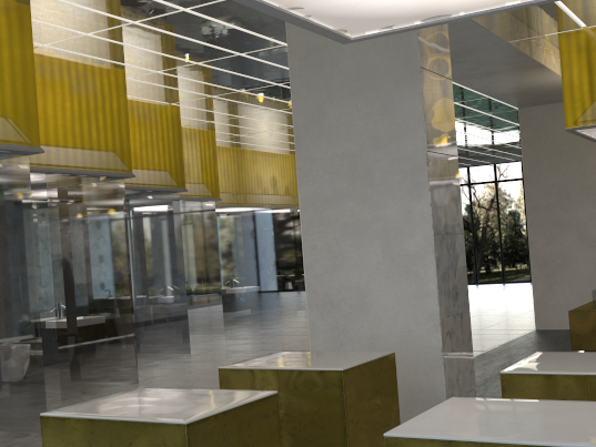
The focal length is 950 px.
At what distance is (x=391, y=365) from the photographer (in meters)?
10.6

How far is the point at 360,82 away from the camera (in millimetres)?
12524

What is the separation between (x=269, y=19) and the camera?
15.4 meters

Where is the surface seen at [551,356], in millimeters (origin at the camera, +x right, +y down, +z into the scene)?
(2220, 1242, 9800)

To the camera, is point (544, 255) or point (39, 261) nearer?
point (39, 261)

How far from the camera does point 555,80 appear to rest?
21545mm

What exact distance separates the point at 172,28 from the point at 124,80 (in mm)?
2963

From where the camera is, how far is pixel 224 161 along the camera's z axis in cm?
3194

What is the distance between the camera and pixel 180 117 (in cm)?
2289

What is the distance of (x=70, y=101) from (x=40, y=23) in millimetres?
2512

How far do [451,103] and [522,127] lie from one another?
12683 mm

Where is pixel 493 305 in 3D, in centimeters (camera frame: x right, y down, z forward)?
(622, 280, 3516)

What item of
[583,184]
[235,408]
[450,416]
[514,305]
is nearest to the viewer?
[450,416]

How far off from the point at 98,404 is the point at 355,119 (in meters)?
6.18

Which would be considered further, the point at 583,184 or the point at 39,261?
the point at 583,184

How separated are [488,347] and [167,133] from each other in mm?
8222

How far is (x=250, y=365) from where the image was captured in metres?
9.87

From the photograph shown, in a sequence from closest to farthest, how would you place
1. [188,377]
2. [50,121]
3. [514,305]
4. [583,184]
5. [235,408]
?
[235,408]
[50,121]
[188,377]
[583,184]
[514,305]

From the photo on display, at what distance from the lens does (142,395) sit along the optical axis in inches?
312

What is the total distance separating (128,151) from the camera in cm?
1765

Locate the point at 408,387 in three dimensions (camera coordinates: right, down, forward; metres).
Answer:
(1.26, 1.99, 12.31)

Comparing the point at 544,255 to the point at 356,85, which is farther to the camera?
the point at 544,255

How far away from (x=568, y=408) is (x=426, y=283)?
539 centimetres
